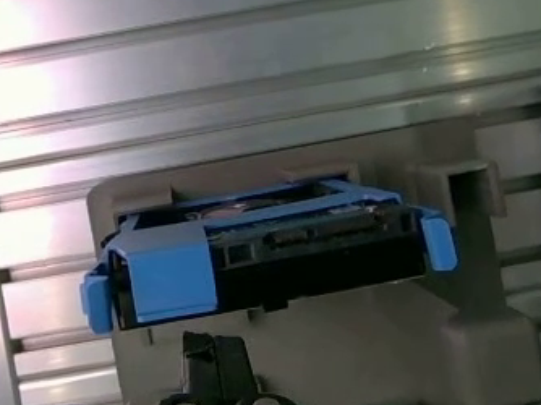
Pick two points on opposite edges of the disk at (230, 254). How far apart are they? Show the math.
Actual span ≈ 11.2 cm
Edge pixels: (84, 281), (441, 217)
Apparent span = sqrt((441 - 84)^2 + (281 - 217)^2) = 363 px
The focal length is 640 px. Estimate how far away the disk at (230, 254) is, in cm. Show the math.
Depth = focal length * actual span / apparent span = 640 * 11.2 / 363 = 19.7 cm
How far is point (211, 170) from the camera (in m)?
0.354
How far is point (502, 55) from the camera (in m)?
0.362
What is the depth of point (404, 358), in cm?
35.1
